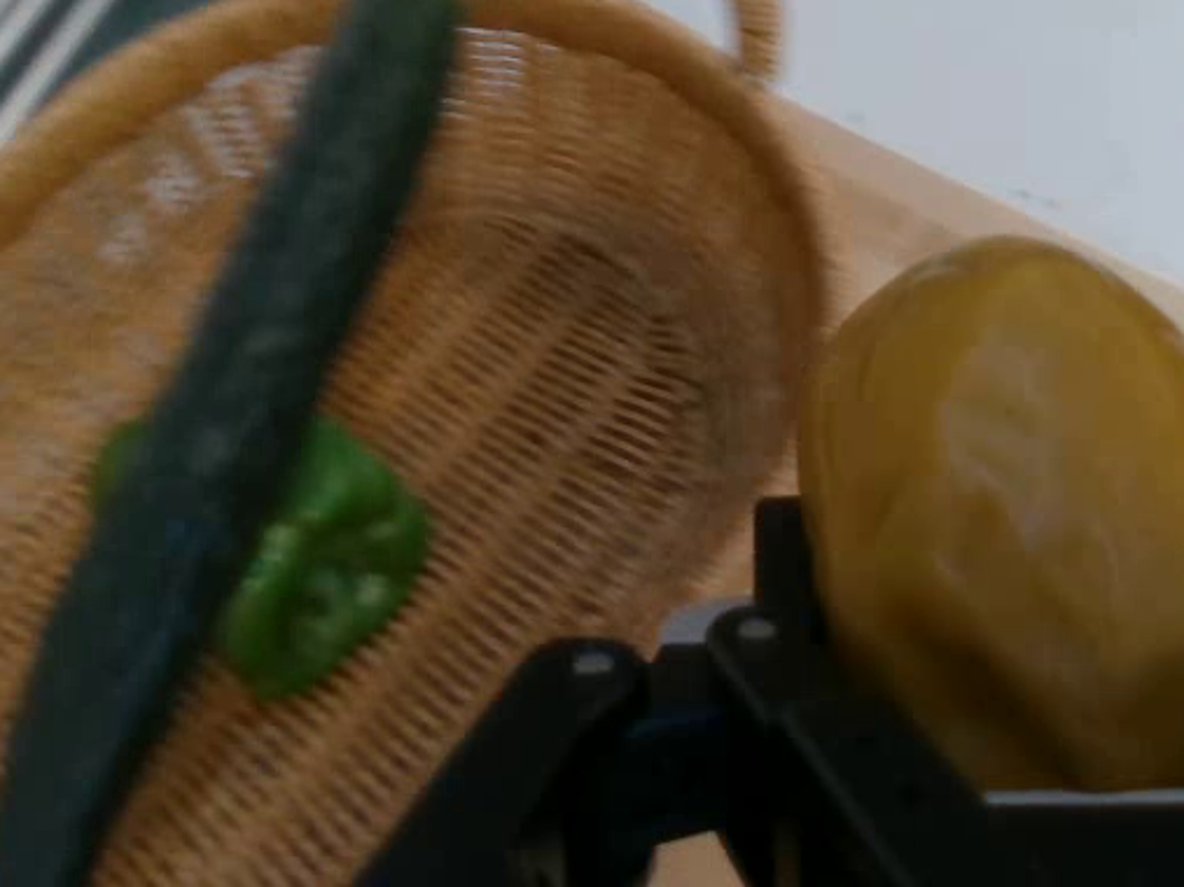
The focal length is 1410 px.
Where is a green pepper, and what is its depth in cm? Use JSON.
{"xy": [328, 556], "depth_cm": 37.8}
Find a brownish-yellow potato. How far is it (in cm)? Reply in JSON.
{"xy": [1024, 505], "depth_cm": 14.5}
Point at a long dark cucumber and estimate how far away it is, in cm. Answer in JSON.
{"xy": [246, 376], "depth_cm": 34.0}
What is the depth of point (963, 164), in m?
0.516
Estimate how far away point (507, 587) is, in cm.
41.4
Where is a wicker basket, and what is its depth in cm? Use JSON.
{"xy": [613, 353], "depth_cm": 45.9}
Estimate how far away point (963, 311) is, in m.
0.157
